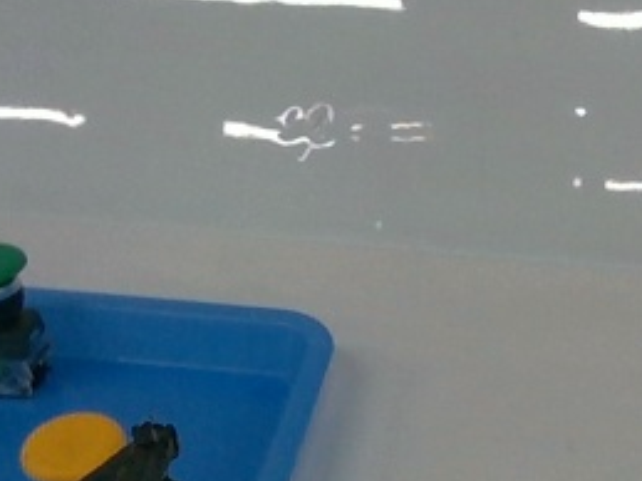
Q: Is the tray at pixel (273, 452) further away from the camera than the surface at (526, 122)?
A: Nope.
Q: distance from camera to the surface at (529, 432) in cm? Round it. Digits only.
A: 51
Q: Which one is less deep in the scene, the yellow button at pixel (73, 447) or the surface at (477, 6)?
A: yellow button at pixel (73, 447)
